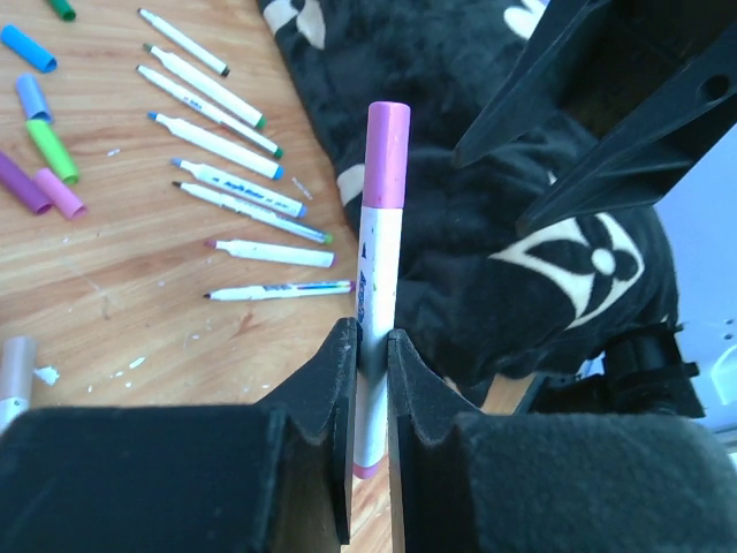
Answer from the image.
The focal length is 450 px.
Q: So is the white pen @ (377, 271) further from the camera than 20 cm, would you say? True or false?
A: False.
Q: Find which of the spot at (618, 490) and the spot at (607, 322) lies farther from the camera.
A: spot at (607, 322)
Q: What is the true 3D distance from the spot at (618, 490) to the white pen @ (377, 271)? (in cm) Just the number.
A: 10.7
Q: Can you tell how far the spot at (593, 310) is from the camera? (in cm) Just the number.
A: 35.6
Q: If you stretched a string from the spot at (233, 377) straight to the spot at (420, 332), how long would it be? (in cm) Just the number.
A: 15.0
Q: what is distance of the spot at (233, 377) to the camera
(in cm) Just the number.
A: 28.3
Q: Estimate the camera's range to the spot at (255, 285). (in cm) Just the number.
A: 32.8
